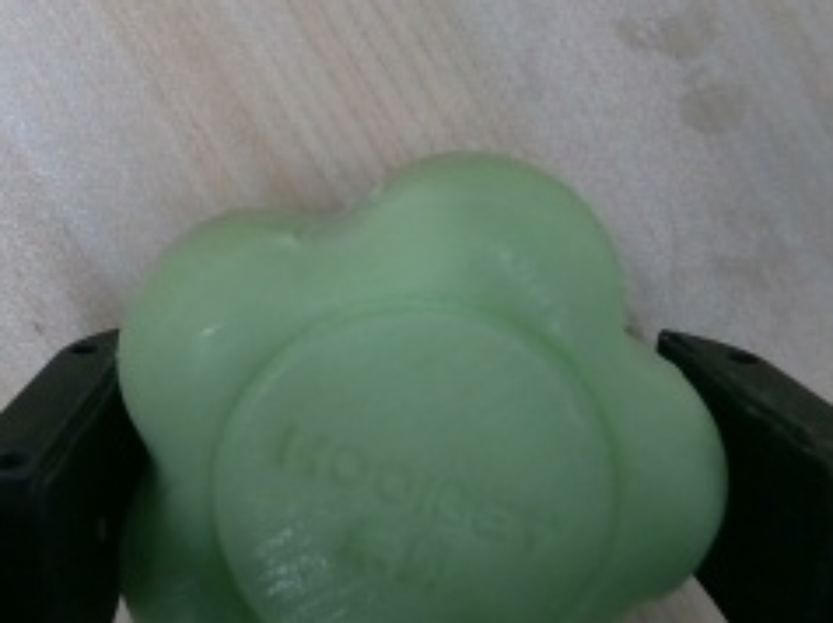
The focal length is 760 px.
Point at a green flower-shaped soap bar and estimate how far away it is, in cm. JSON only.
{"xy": [432, 488], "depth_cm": 6.0}
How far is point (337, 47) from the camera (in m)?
0.10
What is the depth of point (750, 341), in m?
0.10
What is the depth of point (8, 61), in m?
0.10
